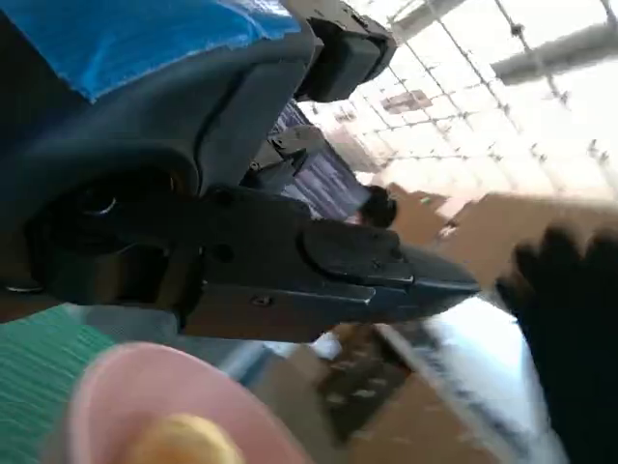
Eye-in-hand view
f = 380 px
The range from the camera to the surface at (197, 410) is 11 inches.
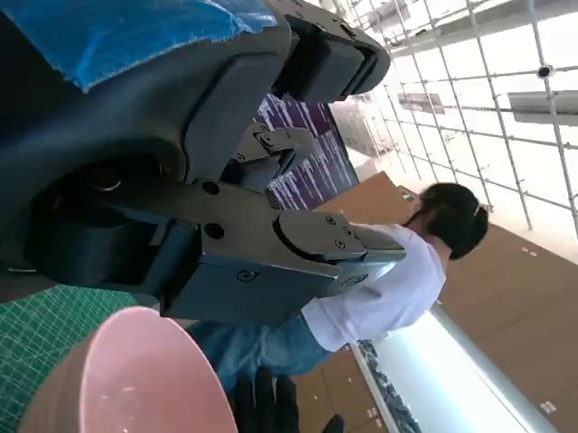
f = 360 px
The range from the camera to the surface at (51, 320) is 13 inches.
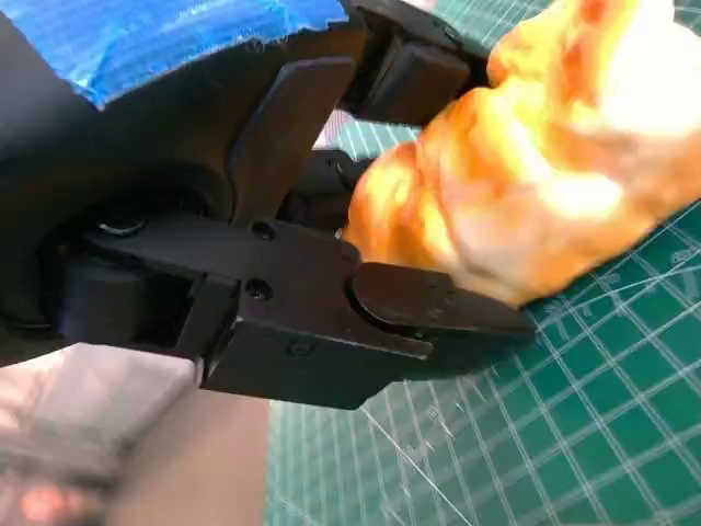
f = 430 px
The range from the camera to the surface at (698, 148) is 3 inches.
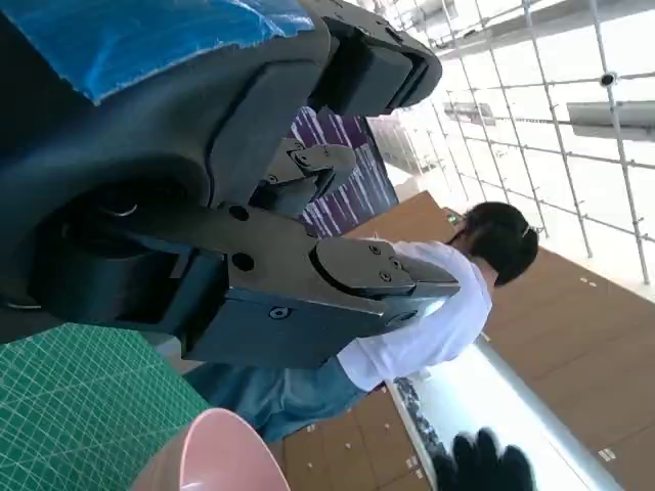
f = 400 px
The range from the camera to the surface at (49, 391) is 12 inches.
